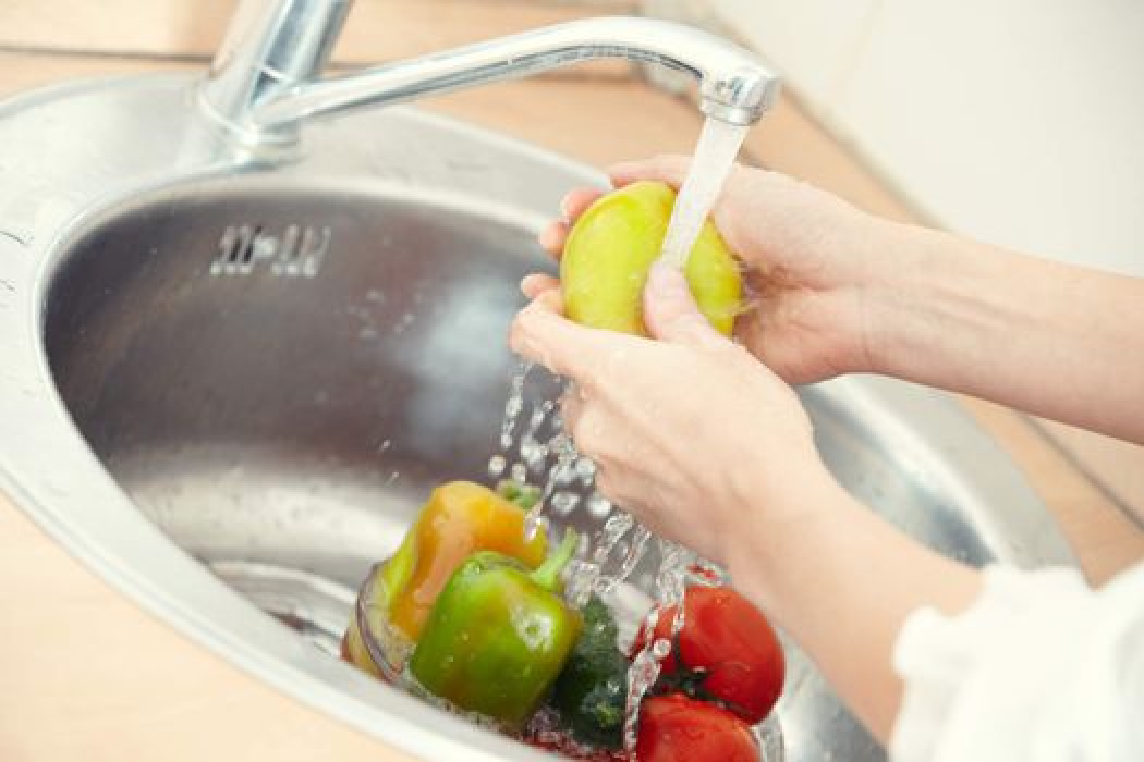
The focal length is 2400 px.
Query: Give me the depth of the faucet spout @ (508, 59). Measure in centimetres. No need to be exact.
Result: 105 cm.
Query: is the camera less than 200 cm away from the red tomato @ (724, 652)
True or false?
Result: True.
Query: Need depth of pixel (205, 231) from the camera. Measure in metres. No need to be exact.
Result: 1.18 m.
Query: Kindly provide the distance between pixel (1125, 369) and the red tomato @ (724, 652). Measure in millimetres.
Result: 225 mm.
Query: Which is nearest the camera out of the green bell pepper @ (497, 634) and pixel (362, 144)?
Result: The green bell pepper @ (497, 634).
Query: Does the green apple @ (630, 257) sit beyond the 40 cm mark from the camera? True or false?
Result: True.
